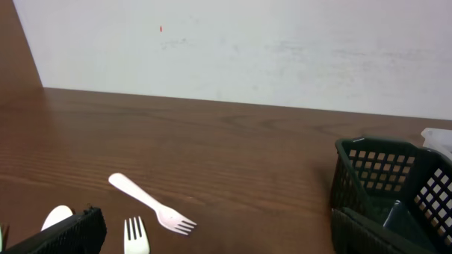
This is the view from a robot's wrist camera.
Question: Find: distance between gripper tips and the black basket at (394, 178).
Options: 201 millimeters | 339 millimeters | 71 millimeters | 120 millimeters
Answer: 339 millimeters

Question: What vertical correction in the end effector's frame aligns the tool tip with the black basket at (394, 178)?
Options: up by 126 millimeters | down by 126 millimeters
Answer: down by 126 millimeters

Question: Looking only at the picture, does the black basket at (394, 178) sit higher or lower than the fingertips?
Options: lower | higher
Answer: higher

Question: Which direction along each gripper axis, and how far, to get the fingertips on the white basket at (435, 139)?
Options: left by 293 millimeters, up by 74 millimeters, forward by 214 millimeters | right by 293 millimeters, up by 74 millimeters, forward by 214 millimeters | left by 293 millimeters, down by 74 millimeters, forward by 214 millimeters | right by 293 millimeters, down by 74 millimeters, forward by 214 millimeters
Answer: right by 293 millimeters, down by 74 millimeters, forward by 214 millimeters

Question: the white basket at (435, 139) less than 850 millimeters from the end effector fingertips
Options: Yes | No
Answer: Yes

